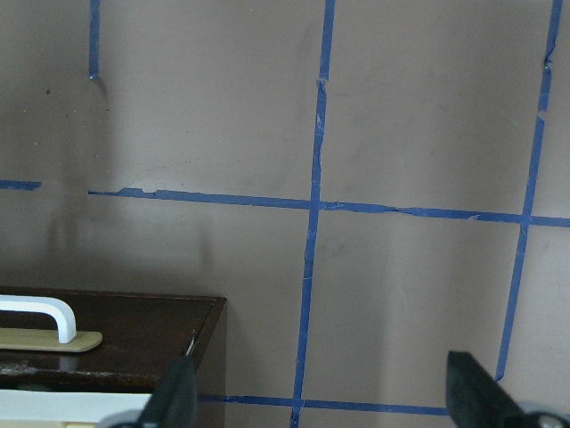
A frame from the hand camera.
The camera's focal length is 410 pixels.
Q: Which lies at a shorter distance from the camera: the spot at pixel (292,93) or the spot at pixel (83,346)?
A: the spot at pixel (83,346)
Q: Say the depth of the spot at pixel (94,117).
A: 17.5 inches
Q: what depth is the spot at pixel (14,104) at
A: 17.4 inches
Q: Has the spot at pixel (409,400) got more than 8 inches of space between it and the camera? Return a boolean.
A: true
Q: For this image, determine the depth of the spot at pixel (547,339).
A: 19.1 inches
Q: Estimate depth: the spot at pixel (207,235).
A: 18.3 inches
